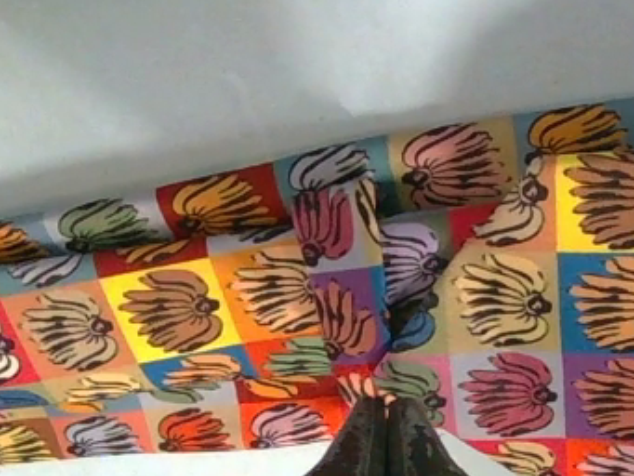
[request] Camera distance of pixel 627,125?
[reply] 13.8 cm.
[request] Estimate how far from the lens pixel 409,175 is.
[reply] 14.8 cm.
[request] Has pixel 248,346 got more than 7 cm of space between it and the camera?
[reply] Yep.
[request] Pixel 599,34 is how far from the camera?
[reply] 13.6 cm.
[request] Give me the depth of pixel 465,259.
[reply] 14.2 cm.
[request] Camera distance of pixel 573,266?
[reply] 13.3 cm.
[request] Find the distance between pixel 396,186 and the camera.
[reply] 14.9 cm.
